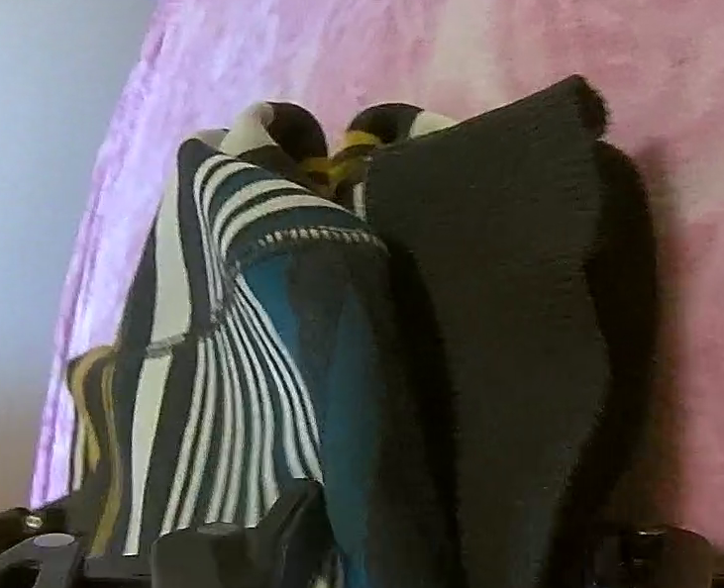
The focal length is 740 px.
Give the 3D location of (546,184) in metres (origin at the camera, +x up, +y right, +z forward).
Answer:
(0.018, 0.030, 0.117)

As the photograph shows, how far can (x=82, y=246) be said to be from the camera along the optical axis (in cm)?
81.4

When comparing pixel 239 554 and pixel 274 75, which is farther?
pixel 274 75

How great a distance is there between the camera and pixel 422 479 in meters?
0.124

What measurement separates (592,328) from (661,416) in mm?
28

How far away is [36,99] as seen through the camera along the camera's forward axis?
1551 mm

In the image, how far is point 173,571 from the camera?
0.266ft

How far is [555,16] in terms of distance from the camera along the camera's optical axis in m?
0.169

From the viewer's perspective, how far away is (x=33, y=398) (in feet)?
5.132

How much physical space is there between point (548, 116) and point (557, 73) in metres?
0.053

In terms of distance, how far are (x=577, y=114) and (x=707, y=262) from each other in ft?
0.114

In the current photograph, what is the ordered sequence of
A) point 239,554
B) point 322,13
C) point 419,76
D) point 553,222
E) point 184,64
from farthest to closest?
point 184,64 → point 322,13 → point 419,76 → point 553,222 → point 239,554

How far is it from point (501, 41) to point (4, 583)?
0.566ft

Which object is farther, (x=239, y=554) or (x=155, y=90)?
(x=155, y=90)

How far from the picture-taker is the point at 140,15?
1.626 metres

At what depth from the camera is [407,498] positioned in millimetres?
123

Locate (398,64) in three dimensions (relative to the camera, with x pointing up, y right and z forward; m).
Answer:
(0.078, 0.011, 0.241)

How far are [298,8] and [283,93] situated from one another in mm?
59

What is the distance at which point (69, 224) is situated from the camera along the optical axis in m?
1.589

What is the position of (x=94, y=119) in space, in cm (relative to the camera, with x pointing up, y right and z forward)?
(40.5, -62.6, 160.5)

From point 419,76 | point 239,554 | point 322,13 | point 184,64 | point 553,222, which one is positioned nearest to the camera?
point 239,554

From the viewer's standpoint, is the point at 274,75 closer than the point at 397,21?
No

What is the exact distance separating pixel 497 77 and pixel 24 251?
158.6cm
